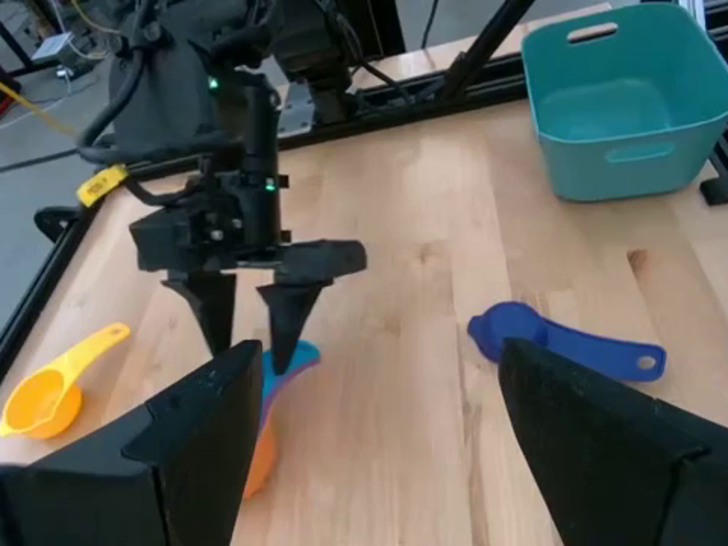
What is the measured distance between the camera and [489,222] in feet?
1.543

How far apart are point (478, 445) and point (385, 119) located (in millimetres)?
410

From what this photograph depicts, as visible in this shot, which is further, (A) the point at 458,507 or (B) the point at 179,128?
(A) the point at 458,507

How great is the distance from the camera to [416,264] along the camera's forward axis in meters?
0.462

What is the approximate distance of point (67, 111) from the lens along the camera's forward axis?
3239mm

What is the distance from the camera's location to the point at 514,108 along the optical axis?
0.569m

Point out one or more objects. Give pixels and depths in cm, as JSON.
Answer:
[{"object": "basket", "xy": [631, 99], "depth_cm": 51.9}]

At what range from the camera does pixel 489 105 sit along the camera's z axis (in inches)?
23.00

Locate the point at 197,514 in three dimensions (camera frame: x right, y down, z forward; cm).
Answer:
(-2.3, 3.4, 6.8)

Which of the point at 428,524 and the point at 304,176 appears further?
the point at 304,176

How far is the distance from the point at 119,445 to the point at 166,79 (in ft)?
0.792

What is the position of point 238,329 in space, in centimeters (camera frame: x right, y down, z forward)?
(-12.1, 5.5, 47.0)

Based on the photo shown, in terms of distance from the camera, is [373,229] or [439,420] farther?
[373,229]

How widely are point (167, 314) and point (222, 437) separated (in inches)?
18.51

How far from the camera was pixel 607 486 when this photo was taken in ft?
0.236

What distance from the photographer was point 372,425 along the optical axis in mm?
371

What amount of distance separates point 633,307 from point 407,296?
0.176 m

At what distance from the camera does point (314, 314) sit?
45.4cm
